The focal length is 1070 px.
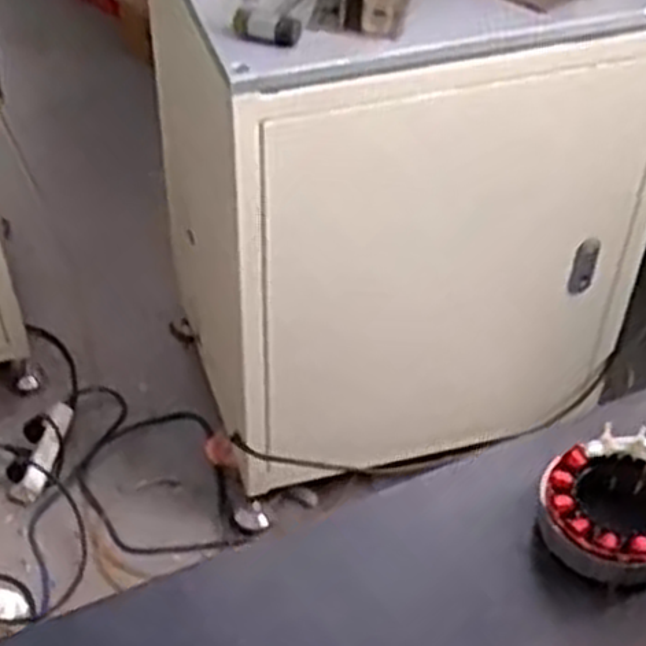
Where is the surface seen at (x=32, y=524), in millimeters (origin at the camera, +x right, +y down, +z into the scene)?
(-447, 309, 1599)

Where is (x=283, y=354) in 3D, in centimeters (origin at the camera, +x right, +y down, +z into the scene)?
(-5.2, 4.2, 139.4)

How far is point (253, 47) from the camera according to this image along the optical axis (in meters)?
1.146

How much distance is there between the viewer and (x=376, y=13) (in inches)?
46.47

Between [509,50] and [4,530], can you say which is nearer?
[509,50]

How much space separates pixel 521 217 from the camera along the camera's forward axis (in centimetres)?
135.7

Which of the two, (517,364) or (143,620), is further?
(517,364)

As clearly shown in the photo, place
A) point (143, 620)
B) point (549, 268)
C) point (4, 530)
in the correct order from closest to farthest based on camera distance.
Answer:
1. point (143, 620)
2. point (549, 268)
3. point (4, 530)

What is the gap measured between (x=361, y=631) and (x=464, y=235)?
833 millimetres

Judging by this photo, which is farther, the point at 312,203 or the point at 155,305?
the point at 155,305

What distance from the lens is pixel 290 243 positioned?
1289 millimetres

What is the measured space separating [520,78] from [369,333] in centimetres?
37.6

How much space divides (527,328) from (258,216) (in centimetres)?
42.3

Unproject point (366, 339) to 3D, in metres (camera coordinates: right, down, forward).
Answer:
(0.057, 0.023, 1.428)

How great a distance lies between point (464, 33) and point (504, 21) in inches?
1.97

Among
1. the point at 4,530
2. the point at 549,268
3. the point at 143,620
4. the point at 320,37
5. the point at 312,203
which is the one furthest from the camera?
the point at 4,530

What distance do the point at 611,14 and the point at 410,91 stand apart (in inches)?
8.79

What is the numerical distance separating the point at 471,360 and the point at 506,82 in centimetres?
39.9

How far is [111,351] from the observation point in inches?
75.13

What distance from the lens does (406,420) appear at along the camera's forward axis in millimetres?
1504

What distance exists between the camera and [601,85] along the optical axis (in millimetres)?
1252

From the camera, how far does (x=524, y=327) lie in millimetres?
1449

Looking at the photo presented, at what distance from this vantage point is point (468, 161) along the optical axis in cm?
129.0
